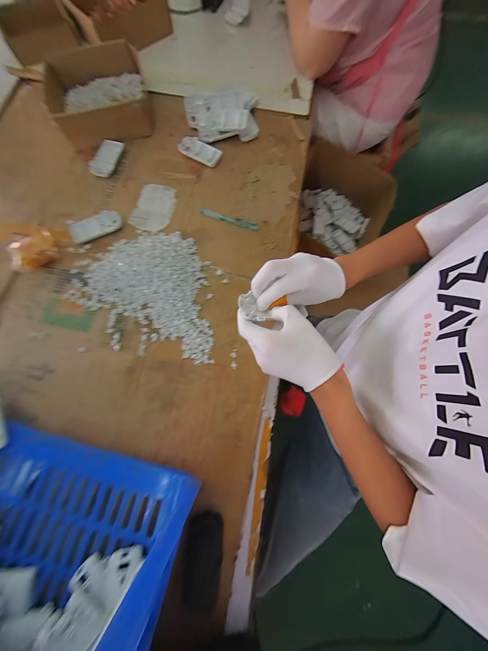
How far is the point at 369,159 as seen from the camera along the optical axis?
2.365 feet

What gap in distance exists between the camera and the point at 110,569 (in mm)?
293

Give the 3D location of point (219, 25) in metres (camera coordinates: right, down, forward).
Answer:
(-0.063, -0.781, 0.578)

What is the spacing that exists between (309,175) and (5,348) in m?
0.93

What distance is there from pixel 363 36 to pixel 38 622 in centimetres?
116.5

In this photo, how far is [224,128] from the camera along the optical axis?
492 millimetres

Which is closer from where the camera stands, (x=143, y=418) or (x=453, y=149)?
(x=143, y=418)

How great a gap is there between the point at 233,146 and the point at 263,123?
0.09 metres

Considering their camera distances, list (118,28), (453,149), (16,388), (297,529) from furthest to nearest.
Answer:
1. (453,149)
2. (118,28)
3. (297,529)
4. (16,388)

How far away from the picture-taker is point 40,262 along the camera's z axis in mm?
422

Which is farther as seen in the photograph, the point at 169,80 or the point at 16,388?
the point at 169,80

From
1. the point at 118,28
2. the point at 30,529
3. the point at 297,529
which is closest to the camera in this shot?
the point at 30,529

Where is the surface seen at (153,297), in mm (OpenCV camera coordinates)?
(-171, -54, 420)

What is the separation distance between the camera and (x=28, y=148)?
50.4cm

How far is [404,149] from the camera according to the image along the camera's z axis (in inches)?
39.33

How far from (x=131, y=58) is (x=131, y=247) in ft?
1.53

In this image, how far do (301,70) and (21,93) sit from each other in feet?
2.35

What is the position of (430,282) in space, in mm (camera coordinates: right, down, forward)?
(211, -49, 251)

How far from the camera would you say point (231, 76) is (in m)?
0.62

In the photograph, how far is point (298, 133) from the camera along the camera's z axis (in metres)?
0.52

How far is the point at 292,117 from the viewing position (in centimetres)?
53.3

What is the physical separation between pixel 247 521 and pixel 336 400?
0.26m

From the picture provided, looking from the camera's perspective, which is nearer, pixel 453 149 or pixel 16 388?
pixel 16 388
